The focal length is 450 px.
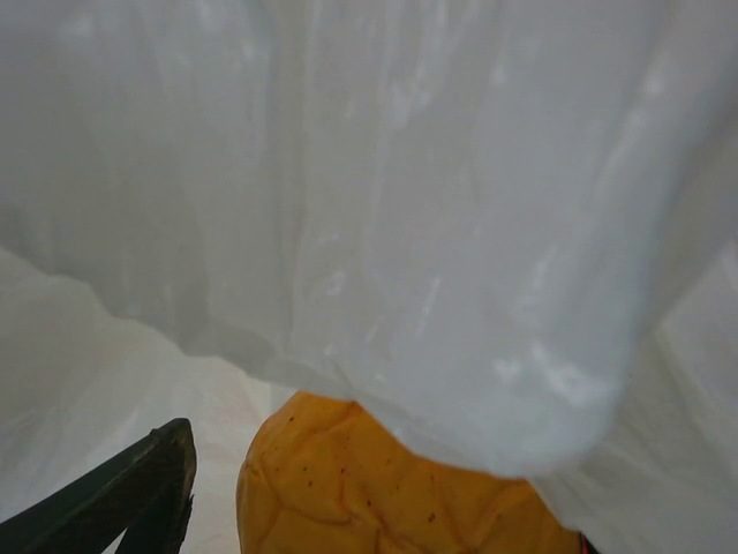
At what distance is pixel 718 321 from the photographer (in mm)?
134

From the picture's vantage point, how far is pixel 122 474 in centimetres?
7.0

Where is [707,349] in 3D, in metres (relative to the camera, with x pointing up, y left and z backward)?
(-0.022, -0.101, -0.135)

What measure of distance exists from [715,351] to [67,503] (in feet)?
0.53

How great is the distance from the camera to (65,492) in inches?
2.47

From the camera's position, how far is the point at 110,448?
30.3 cm

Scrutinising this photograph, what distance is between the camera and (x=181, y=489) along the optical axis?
3.47 inches

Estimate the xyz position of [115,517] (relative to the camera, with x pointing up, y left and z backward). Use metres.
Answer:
(-0.036, 0.039, -0.068)

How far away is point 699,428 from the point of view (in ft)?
0.44

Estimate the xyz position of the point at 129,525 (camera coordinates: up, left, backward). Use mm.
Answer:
(-43, 42, -77)

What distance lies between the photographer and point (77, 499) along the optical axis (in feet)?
0.21

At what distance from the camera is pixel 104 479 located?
6.8cm

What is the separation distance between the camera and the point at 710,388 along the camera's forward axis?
13.2 cm
